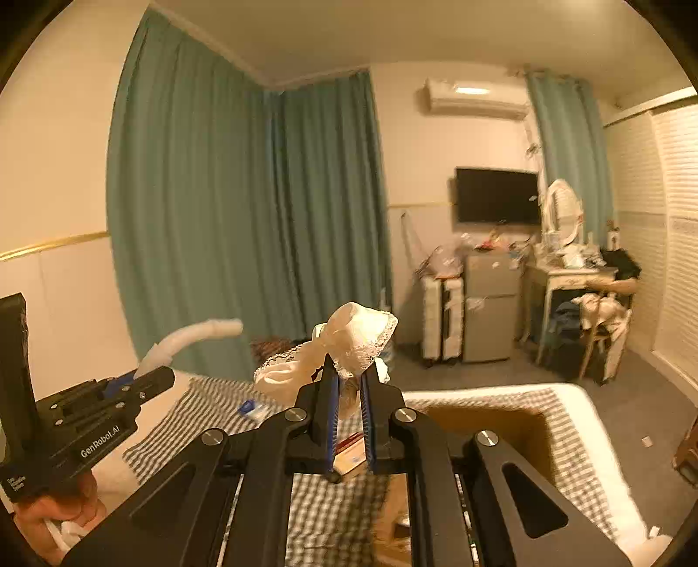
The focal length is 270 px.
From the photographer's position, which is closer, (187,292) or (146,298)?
(146,298)

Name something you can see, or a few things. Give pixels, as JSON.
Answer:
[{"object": "bunched cream lace cloth", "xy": [349, 340]}]

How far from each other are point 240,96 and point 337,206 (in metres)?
1.216

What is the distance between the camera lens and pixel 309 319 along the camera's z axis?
2381mm

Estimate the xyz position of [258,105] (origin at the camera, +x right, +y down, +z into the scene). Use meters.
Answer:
(-0.740, -1.550, 1.756)

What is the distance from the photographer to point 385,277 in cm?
213.2

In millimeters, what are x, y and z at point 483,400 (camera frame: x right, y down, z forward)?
(334, 267, 565)

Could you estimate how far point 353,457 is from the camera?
1.448 ft

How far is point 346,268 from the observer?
2216mm

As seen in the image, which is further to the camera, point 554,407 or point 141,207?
point 141,207

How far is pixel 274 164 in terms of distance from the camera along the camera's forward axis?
6.749ft

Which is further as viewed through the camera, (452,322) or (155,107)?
(452,322)

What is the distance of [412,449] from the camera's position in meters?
0.065

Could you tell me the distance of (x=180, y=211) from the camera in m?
1.111

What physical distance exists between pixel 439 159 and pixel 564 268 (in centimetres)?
122.5

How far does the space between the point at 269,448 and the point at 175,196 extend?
1396mm

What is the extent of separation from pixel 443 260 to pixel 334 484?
157.6 cm

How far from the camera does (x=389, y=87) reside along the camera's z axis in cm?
173.2
